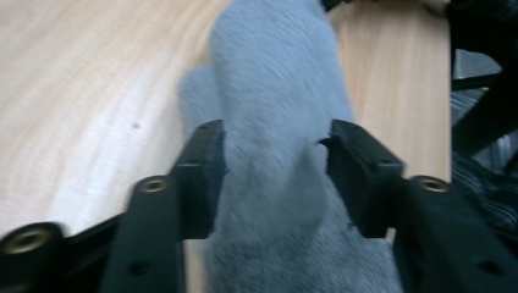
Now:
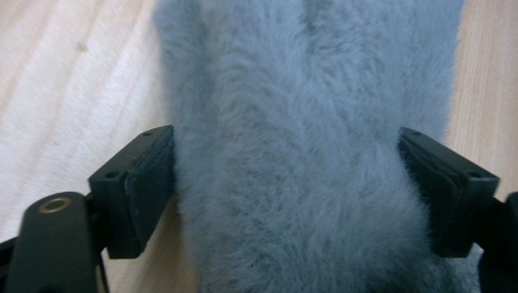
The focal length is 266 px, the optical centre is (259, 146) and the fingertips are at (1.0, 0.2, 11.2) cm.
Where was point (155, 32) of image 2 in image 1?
[181, 101]
